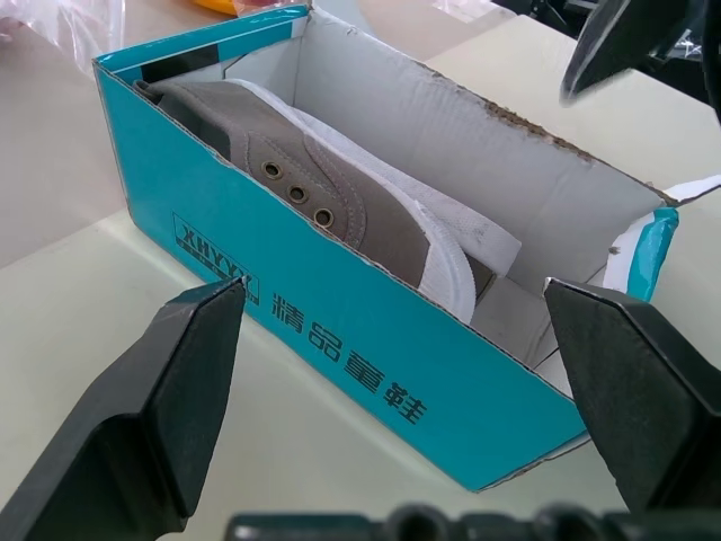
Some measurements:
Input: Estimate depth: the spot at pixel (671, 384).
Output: Roughly 2.5 in
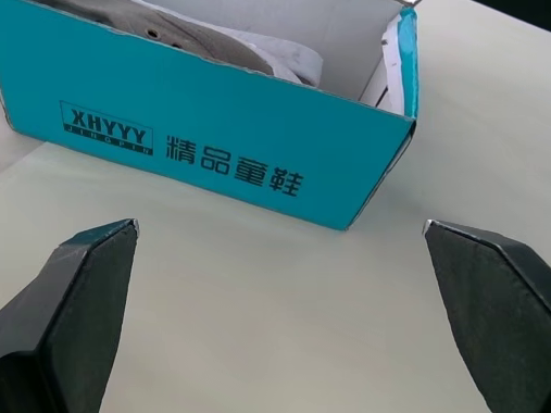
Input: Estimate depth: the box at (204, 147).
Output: Roughly 9.1 in
